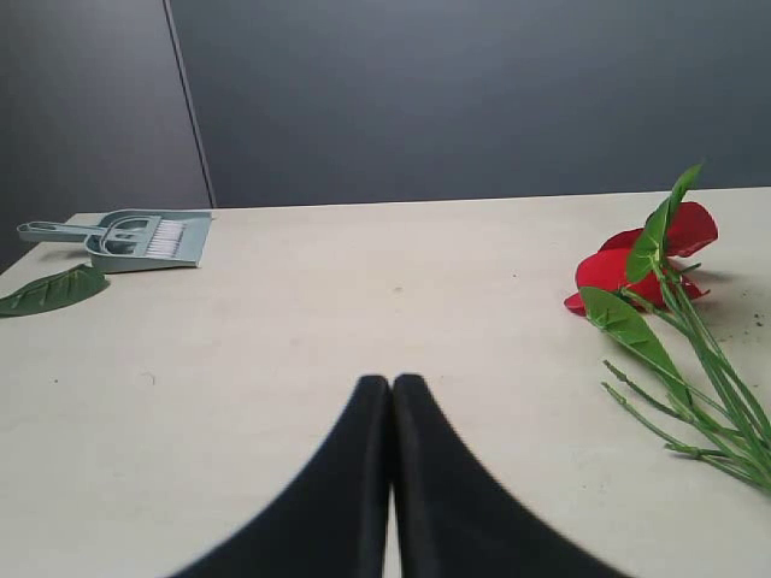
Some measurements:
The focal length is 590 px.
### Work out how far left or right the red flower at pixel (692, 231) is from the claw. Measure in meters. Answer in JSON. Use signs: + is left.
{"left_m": -0.241}

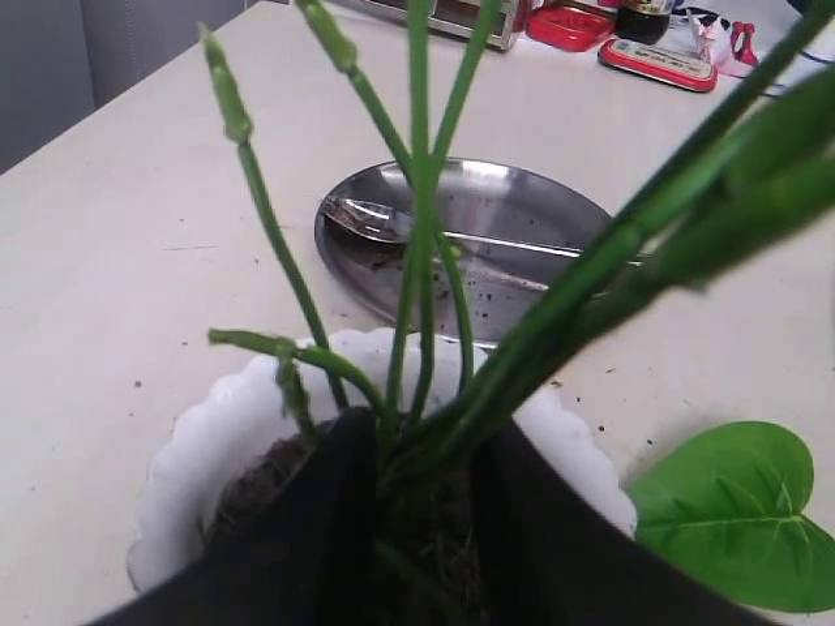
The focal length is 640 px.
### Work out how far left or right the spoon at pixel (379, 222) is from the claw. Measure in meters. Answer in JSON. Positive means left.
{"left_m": 0.023}

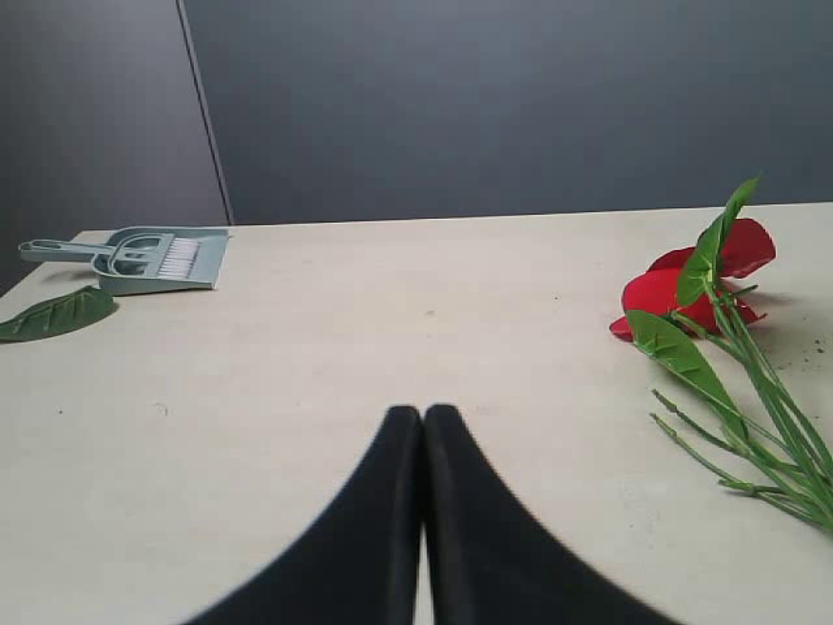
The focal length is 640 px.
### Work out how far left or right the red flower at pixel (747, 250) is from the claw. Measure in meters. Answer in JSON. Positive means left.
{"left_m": -0.243}

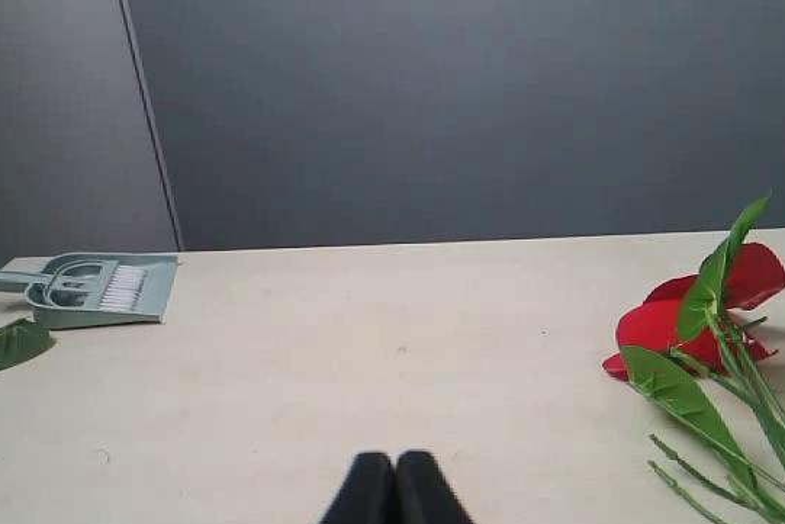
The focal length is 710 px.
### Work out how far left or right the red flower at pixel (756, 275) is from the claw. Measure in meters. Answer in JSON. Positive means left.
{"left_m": -0.241}

